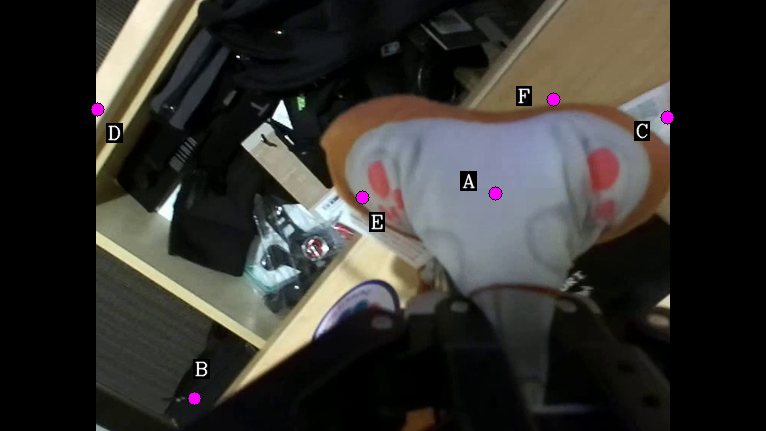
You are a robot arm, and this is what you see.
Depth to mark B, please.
about 46.9 inches
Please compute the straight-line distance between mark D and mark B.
about 36.0 inches
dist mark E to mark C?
about 8.7 inches
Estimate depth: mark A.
about 5.6 inches
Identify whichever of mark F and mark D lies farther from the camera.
mark D
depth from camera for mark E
about 6.6 inches
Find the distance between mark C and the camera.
about 12.2 inches
